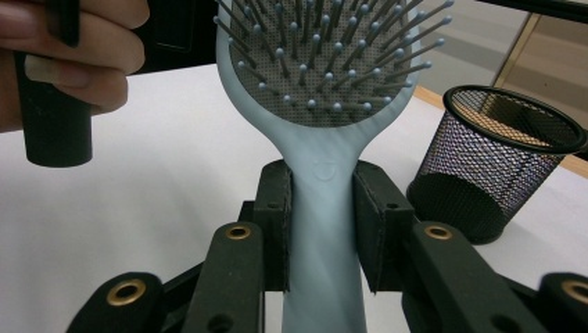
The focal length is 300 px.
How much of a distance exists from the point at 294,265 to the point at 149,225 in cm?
18.0

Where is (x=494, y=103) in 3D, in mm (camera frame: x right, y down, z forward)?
(164, -51, 244)

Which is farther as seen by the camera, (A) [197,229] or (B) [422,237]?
(A) [197,229]

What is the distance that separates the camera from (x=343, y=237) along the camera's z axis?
8.8 centimetres

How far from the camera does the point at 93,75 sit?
13.8 cm

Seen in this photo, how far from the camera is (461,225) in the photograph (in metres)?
0.235

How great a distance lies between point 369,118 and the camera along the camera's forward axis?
0.314 ft

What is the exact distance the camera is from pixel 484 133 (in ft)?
0.621

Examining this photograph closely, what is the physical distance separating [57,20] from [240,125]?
0.786ft

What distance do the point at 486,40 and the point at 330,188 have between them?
147.4cm

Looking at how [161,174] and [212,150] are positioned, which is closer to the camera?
[161,174]

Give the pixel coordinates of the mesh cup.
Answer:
(499, 160)

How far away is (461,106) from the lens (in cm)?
24.6

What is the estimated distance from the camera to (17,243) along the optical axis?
0.204 meters

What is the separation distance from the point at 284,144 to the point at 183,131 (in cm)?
26.6

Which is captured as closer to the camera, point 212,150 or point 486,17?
point 212,150

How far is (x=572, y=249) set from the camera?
0.247 metres

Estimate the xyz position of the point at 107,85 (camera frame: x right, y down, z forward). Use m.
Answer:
(-0.089, -0.039, 0.143)
